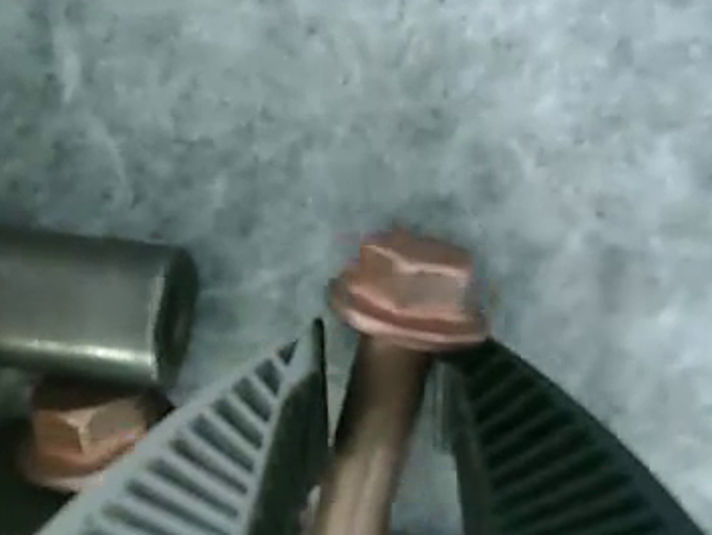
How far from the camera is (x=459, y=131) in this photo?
10.4 centimetres

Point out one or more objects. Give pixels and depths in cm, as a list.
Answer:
- bolt (407,290): 10.1 cm
- spare sleeve (41,302): 10.8 cm

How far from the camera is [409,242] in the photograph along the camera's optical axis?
105mm

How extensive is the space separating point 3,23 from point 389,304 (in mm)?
53

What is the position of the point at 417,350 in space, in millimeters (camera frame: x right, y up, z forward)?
(7, -10, 107)

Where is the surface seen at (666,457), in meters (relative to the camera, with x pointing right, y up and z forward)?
(0.041, -0.025, 0.117)

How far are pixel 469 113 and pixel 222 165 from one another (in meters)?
0.030

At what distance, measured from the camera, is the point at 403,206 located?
10.8cm

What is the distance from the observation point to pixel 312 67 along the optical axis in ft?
0.336

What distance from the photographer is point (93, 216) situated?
0.113 metres

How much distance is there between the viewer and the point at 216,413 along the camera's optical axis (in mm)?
101

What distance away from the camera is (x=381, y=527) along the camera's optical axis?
0.379 ft

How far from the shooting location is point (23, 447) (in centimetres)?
11.9
